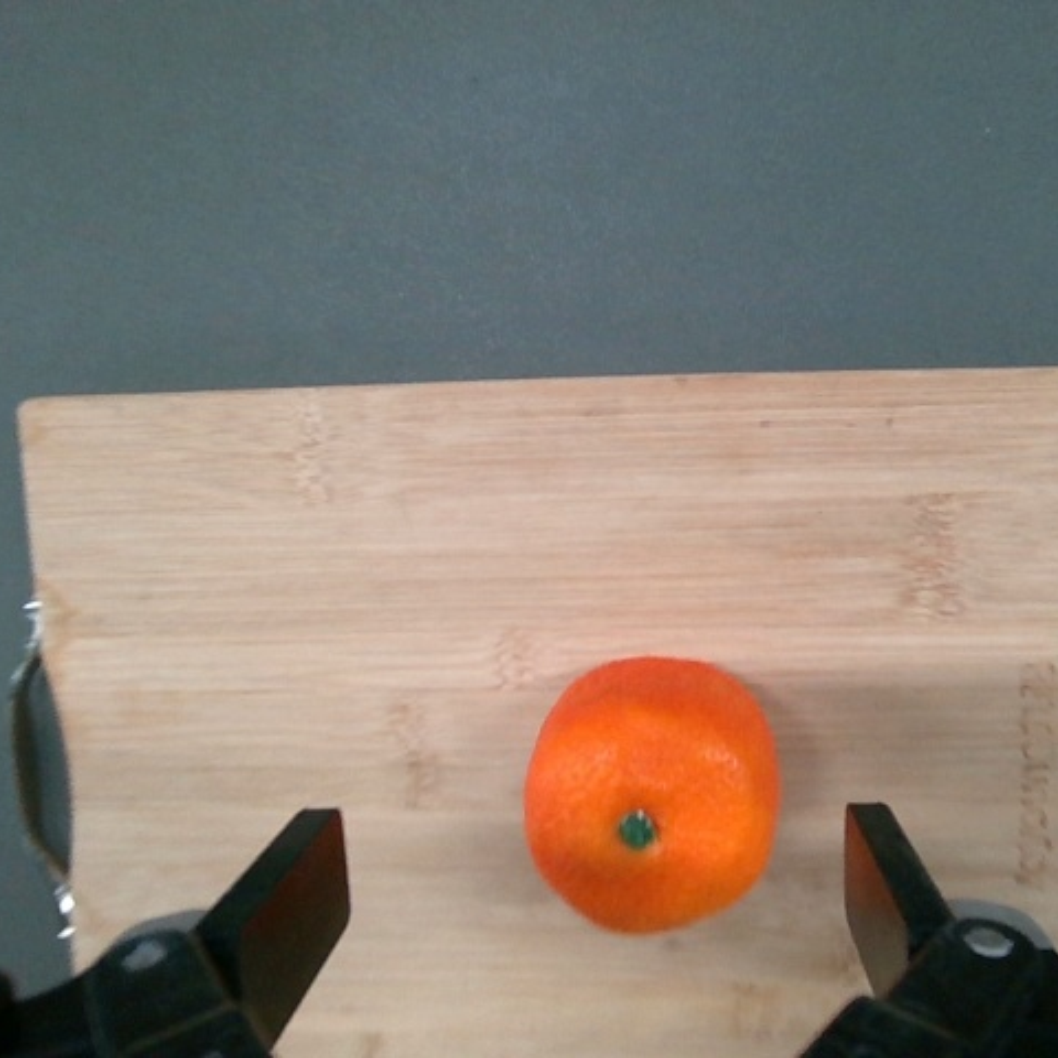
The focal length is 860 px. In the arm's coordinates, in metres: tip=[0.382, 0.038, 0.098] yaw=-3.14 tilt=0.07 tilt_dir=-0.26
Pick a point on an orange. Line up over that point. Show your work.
Orange: pixel (653, 770)
Spot straight below the gripper: (619, 790)
Error right in the picture ≈ 0.008 m
Error up in the picture ≈ 0.005 m
Picture right, in the arm's axes = (cos(yaw), sin(yaw)) = (cos(-3.14), sin(-3.14)) = (-1.000, -0.002)
Picture up, in the arm's axes = (-sin(yaw), cos(yaw)) = (0.002, -1.000)
Move = error right × picture right + error up × picture up = 0.008 × (-1.000, -0.002) + 0.005 × (0.002, -1.000) = (-0.008, -0.005) m
New position = tip + move = (0.382, 0.038) + (-0.008, -0.005) = (0.374, 0.033) m
Distance to move = √((-0.008)² + (-0.005)²) = 0.009 m
Lined up already (within 0.02 m)? 0.009 < 0.02, so yes
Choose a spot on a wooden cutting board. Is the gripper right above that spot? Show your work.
Wooden cutting board: pixel (320, 596)
Spot straight below the gripper: (619, 790)
Error right in the picture ≈ -0.097 m
Error up in the picture ≈ 0.039 m
Picture right, in the arm's axes = (cos(yaw), sin(yaw)) = (cos(-3.14), sin(-3.14)) = (-1.000, -0.002)
Picture up, in the arm's axes = (-sin(yaw), cos(yaw)) = (0.002, -1.000)
Move = error right × picture right + error up × picture up = -0.097 × (-1.000, -0.002) + 0.039 × (0.002, -1.000) = (0.097, -0.039) m
New position = tip + move = (0.382, 0.038) + (0.097, -0.039) = (0.479, -0.001) m
Distance to move = √(0.097² + (-0.039)²) = 0.105 m
Lined up (within 0.02 m)? 0.105 ≥ 0.02, so no
